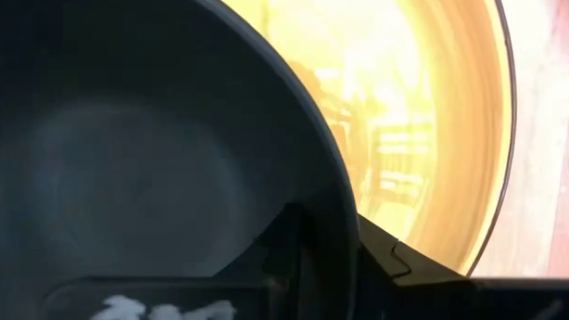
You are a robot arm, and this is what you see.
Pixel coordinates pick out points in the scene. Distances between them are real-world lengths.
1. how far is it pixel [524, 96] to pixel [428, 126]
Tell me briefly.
Around 0.050 meters, point to point.
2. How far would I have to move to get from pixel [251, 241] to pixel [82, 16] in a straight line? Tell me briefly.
Looks like 0.098 meters.
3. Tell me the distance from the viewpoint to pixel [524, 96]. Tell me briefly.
About 0.125 meters.
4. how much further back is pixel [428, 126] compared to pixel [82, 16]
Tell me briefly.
Just about 0.021 meters.
